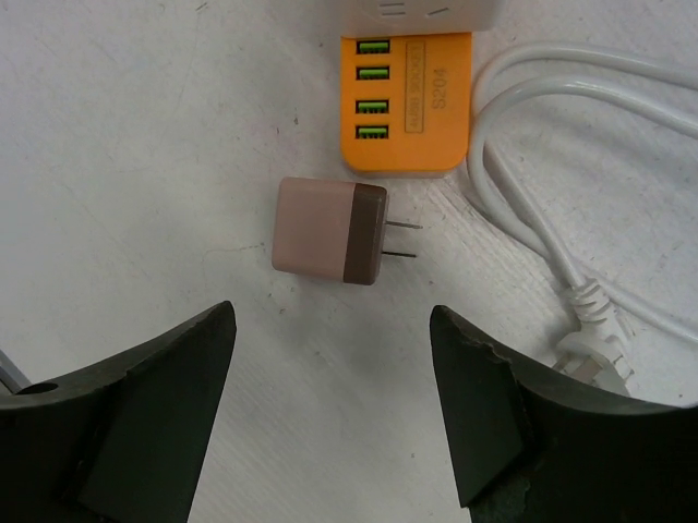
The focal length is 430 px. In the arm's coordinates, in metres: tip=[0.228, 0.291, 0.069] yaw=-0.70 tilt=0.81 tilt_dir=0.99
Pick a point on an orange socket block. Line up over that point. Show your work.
Orange socket block: at (406, 84)
Going straight down, the gripper lands at: (350, 293)
Gap right in the image ≈ 0.024 m
Gap up in the image ≈ 0.085 m
Image right, in the arm's axes = (cos(yaw), sin(yaw)) = (cos(-0.70), sin(-0.70)) = (0.765, -0.644)
Image up, in the arm's axes = (-sin(yaw), cos(yaw)) = (0.644, 0.765)
Move = gap right * image right + gap up * image up = 0.024 * (0.765, -0.644) + 0.085 * (0.644, 0.765) = (0.073, 0.050) m
Goal = tip + move = (0.228, 0.291) + (0.073, 0.050) = (0.301, 0.341) m
Length of the move = sqrt(0.073^2 + 0.050^2) = 0.088 m
Lined up already (within 0.02 m)? 0.088 >= 0.02, so no
